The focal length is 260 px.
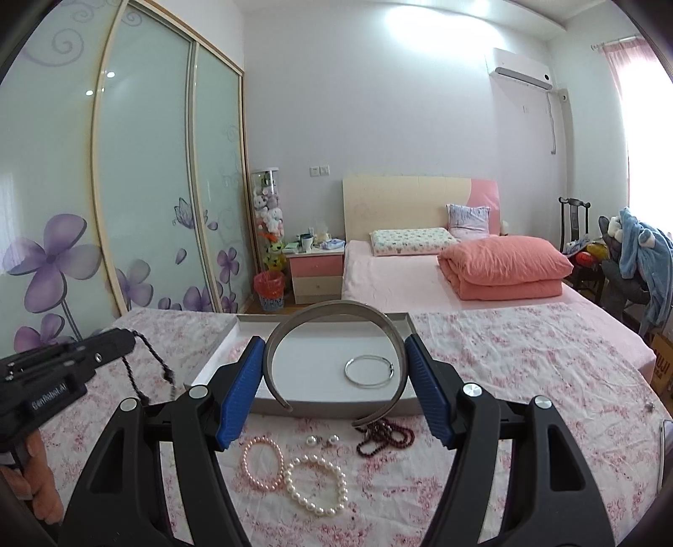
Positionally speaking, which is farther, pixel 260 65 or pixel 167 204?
pixel 260 65

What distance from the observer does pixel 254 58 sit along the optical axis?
5.958 feet

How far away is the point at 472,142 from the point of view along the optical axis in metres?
1.973

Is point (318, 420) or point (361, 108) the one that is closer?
point (318, 420)

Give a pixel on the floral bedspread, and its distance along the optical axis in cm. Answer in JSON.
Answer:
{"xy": [525, 349], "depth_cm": 34.1}

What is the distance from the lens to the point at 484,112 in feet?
6.077

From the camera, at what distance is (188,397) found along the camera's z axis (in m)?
0.068

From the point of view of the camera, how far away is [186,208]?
138.8 centimetres

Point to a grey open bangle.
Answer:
(336, 311)

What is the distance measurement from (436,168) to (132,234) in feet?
7.656

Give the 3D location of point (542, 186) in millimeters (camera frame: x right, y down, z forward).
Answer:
(2220, -933, 2011)

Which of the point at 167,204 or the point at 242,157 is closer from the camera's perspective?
the point at 167,204

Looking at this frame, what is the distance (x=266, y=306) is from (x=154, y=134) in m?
1.582

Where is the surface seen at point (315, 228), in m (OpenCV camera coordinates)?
(-0.192, -0.411, 2.356)

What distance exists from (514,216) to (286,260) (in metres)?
2.303

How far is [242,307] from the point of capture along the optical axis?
2.125m

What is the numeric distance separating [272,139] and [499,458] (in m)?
2.514

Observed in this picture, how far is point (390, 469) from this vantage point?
202 millimetres

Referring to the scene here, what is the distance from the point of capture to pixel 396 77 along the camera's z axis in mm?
1834
